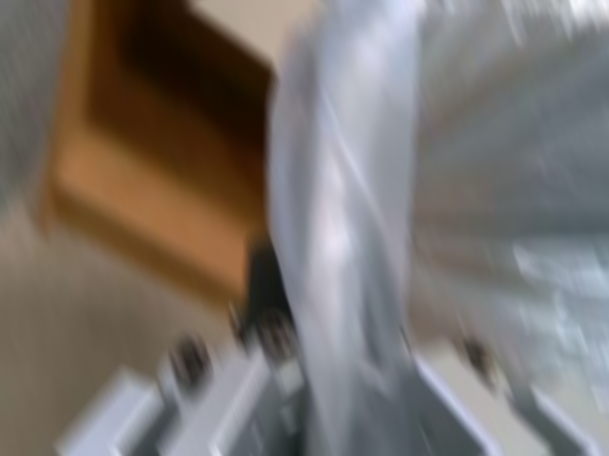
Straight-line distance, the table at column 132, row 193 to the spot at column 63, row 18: 32.7 centimeters.
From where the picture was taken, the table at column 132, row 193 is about 46.3 centimeters away.
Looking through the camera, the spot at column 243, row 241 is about 52.4 centimeters away.
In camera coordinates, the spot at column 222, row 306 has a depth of 52.7 centimeters.
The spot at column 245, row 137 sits 62.1 centimeters from the camera.
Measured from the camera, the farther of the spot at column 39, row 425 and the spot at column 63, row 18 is the spot at column 63, row 18.
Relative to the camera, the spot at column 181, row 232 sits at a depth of 47.6 centimeters.
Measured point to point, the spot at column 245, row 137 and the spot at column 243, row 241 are 14.9 centimeters apart.
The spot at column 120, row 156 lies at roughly 47.8 centimeters from the camera.
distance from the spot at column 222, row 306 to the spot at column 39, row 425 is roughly 21.8 centimeters
